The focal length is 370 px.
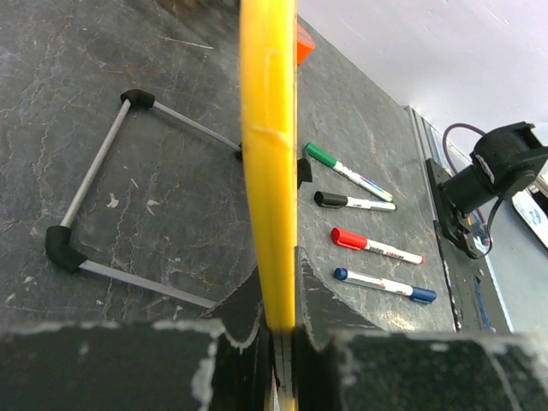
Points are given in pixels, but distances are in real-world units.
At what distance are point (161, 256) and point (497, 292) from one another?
0.484 metres

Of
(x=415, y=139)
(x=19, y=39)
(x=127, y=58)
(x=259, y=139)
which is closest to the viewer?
(x=259, y=139)

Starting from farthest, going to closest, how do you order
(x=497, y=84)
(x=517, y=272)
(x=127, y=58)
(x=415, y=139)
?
1. (x=497, y=84)
2. (x=415, y=139)
3. (x=517, y=272)
4. (x=127, y=58)

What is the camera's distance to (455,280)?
0.452 m

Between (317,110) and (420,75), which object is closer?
(317,110)

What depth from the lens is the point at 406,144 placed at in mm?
641

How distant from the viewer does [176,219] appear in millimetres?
249

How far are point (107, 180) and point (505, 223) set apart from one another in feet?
2.552

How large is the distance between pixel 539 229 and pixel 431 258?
631mm

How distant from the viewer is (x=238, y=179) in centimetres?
31.2

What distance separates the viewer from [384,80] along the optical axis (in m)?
0.778

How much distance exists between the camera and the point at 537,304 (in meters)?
0.586

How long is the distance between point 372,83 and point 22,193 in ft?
2.208

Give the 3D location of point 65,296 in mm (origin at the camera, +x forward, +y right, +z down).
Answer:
(182, -101, 44)

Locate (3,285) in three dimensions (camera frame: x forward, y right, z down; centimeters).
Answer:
(17.0, -12.1, 3.6)

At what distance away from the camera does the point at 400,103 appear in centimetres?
80.7

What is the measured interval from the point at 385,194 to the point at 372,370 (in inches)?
17.20

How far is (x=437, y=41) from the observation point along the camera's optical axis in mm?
714

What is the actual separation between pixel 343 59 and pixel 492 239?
426 millimetres

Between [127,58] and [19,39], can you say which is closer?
[19,39]

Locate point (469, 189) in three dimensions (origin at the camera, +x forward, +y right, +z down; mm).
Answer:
(544, 294, -24)

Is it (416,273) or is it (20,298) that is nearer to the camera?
(20,298)

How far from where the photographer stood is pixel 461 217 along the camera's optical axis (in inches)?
21.95
